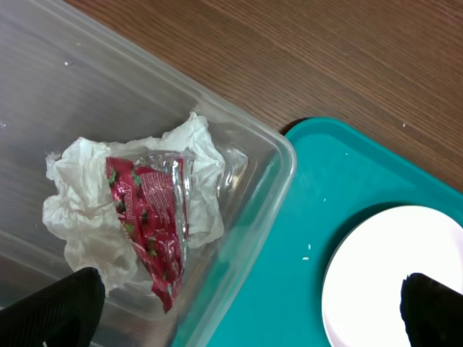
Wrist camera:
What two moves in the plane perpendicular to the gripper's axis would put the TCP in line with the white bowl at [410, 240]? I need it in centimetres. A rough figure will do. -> 17 right, 14 down
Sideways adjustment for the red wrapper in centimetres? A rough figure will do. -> 8 left
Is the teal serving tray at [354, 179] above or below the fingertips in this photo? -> above
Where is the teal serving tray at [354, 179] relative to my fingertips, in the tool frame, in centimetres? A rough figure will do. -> 11 right, 8 down, 22 forward
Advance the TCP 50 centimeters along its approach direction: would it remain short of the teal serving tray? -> nope
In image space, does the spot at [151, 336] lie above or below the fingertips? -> below
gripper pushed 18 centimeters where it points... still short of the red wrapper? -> nope
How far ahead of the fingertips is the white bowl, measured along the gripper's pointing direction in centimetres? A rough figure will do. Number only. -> 20
